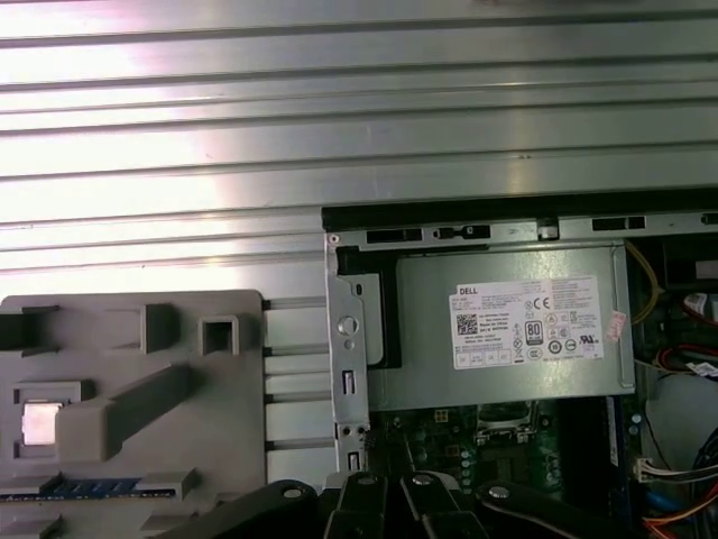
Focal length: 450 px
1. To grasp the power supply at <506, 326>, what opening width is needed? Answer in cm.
I'd estimate 7.7cm.
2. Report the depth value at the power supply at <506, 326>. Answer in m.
0.224m from the camera.
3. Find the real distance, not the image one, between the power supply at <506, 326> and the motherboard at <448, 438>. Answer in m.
roughly 0.174m
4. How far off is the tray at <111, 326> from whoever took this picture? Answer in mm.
It's about 370mm away.
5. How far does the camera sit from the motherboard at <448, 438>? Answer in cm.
Somewhere near 36.1cm.
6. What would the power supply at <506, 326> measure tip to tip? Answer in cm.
About 11.0cm, I think.
